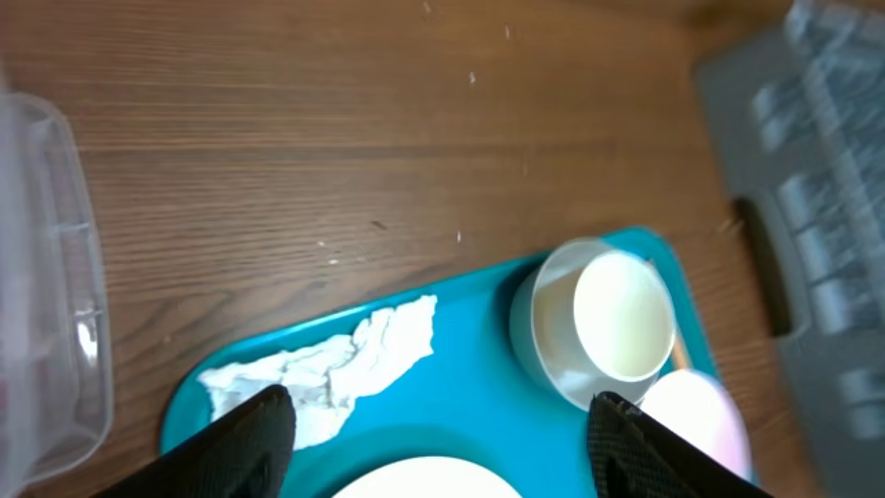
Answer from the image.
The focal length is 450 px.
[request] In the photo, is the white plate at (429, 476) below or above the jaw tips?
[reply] below
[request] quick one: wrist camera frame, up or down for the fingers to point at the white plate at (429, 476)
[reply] down
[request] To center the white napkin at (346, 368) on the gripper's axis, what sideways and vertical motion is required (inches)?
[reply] 2.3 inches to the left; 4.3 inches down
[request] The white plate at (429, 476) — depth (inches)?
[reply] approx. 10.6 inches
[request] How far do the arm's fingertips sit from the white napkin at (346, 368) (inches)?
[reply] approx. 7.3 inches
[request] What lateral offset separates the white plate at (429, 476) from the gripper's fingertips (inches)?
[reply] 0.3 inches to the left
